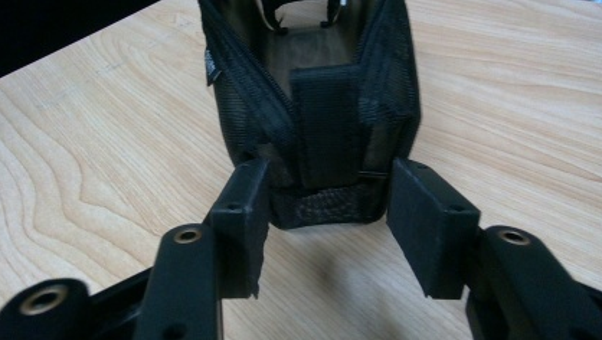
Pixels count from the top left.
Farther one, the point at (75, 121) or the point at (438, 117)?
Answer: point at (75, 121)
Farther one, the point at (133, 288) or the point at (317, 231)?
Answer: point at (317, 231)
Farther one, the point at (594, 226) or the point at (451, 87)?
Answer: point at (451, 87)
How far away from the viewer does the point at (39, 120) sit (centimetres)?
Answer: 22.7
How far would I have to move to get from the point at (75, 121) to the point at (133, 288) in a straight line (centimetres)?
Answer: 20.9
